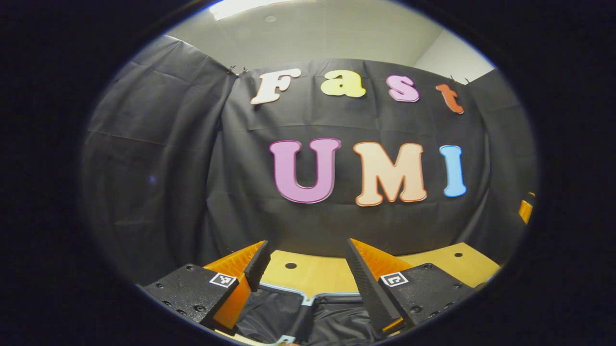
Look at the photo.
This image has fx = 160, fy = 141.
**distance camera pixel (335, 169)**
About 61.7 centimetres

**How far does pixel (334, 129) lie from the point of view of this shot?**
About 63.3 centimetres

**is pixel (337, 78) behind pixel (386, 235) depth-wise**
Yes

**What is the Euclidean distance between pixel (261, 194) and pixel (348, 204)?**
About 39.4 centimetres

